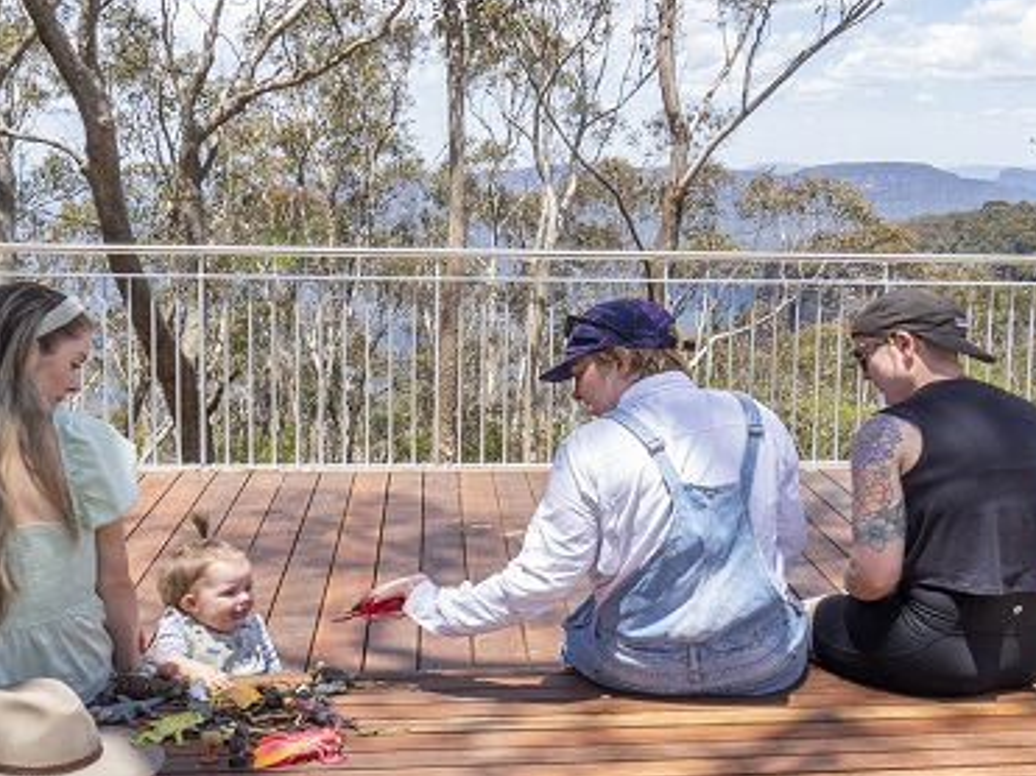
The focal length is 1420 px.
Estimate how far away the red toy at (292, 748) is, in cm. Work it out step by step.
Edge pixels: (251, 752), (344, 743)
Physical size ≈ 14.2 cm
Size in pixels = sqrt((344 - 251)^2 + (752 - 743)^2) = 93 px
Distance from the camera = focal length * physical size / size in pixels = 1420 * 14.2 / 93 = 216.8 cm
